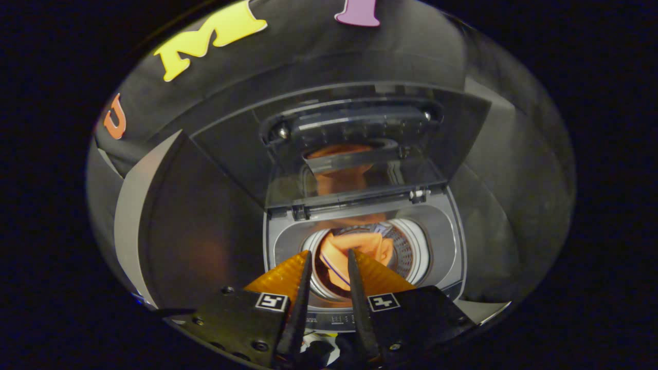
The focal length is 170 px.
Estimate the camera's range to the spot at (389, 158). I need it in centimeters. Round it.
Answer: 19 centimeters.
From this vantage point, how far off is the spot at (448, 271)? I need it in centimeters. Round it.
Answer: 21 centimeters.
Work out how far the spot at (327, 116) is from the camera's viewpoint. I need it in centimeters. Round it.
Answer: 14 centimeters.
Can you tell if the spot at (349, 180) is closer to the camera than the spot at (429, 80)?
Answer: Yes.
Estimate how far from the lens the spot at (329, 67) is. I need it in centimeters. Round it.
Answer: 36 centimeters.
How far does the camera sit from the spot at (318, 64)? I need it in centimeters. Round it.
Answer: 35 centimeters.
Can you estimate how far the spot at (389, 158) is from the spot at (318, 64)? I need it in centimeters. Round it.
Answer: 41 centimeters.
